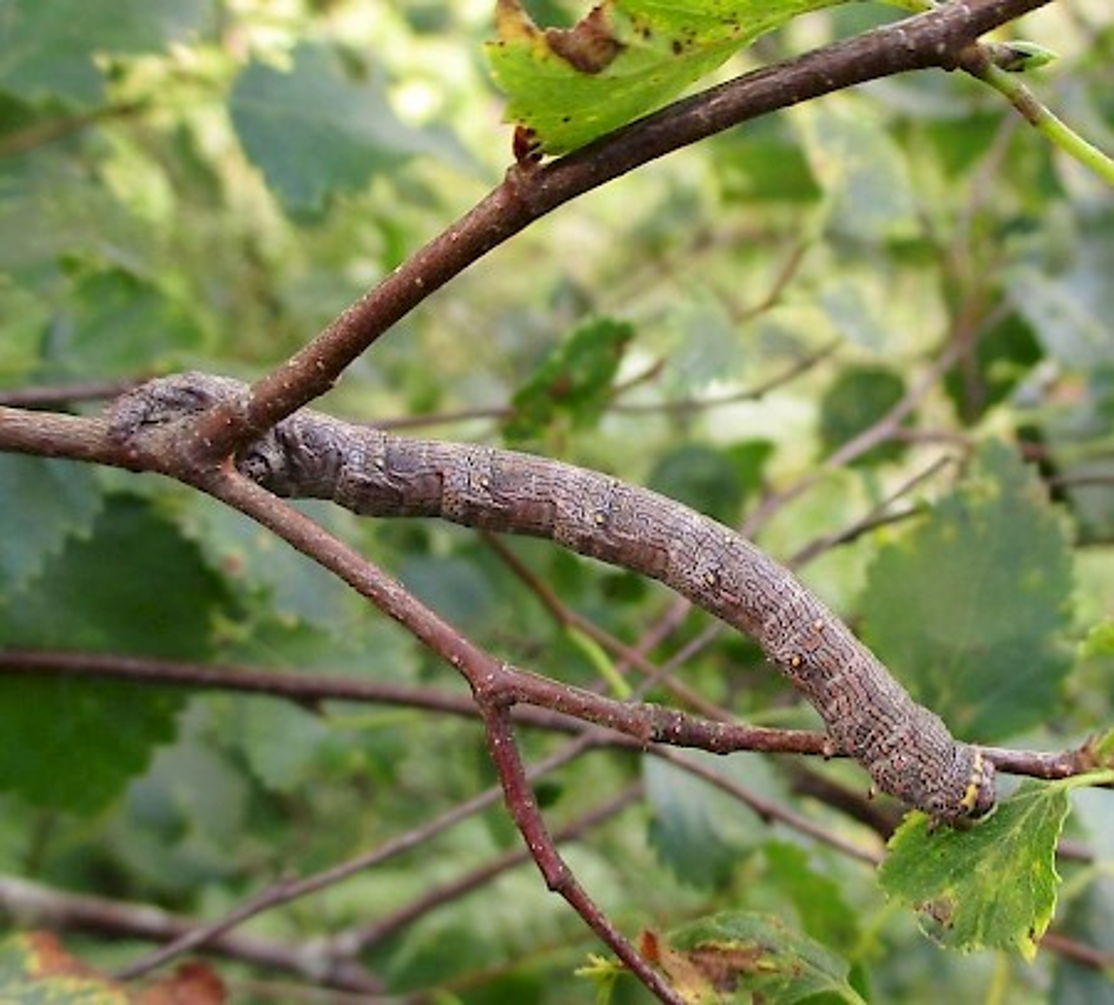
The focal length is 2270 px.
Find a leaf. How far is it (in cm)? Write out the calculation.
Pixel: (979, 602)
Opposite edges: (969, 733), (991, 441)
Span in pixels = √((991 - 969)² + (733 - 441)²) = 293 px
Physical span ≈ 2.5 cm
Depth = focal length × physical span / span in pixels = 2270 × 2.5 / 293 = 19.4 cm
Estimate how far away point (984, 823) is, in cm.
15.3
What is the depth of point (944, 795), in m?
0.153
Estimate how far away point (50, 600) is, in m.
0.198
